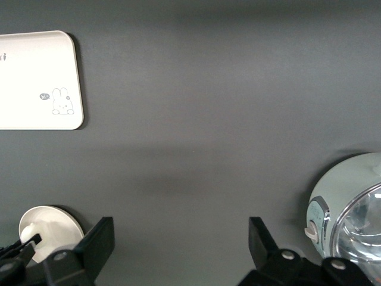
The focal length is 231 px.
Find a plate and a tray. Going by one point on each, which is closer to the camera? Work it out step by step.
Plate: at (51, 226), depth ~ 63.9 cm
Tray: at (36, 80), depth ~ 55.0 cm
Comparison: 55.0 < 63.9
Answer: tray
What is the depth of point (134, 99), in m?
0.52
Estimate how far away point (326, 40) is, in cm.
42.9
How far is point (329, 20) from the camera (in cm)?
42.1
